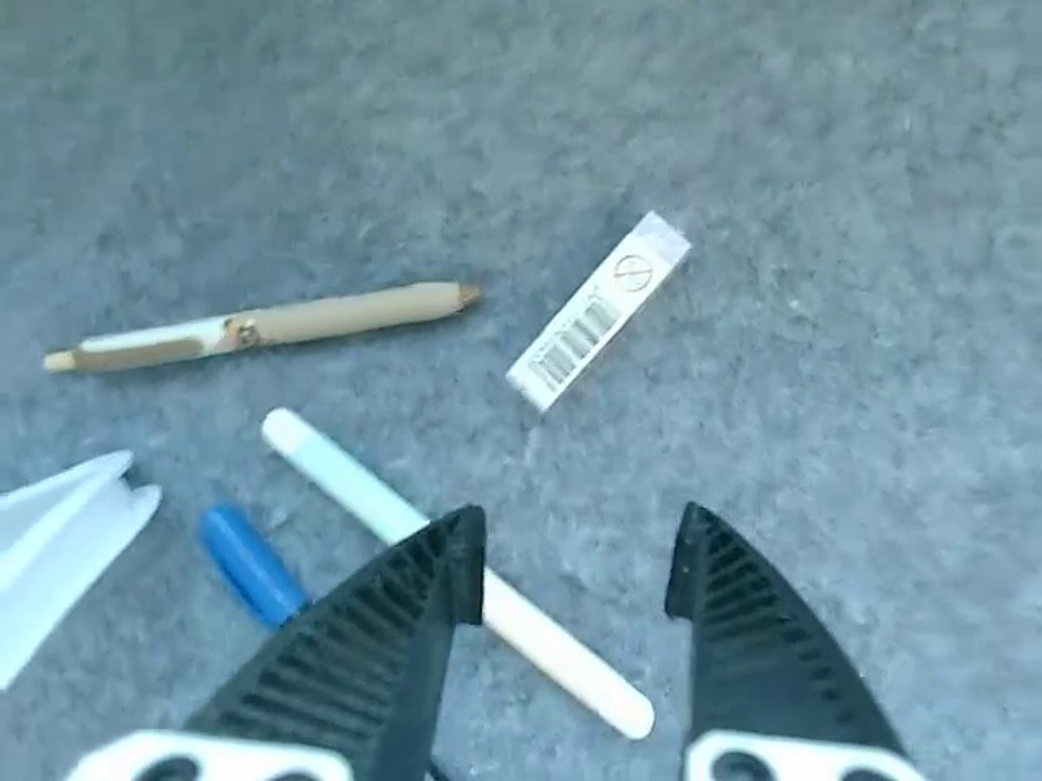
Length of the small white barcoded box at (653, 248) (longest side)?
A: 325 millimeters B: 107 millimeters C: 186 millimeters D: 61 millimeters

D

Width of the small white barcoded box at (653, 248) please.

16 millimeters.

what is distance of the white pen at (319, 459) to the camera
A: 217 millimeters B: 152 millimeters C: 106 millimeters

A

For this image, determine the depth of the small white barcoded box at (653, 248).
A: 140 millimeters B: 198 millimeters C: 99 millimeters

B

I want to know how far the small white barcoded box at (653, 248) is from the white pen at (319, 459).
A: 114 millimeters B: 197 millimeters

A

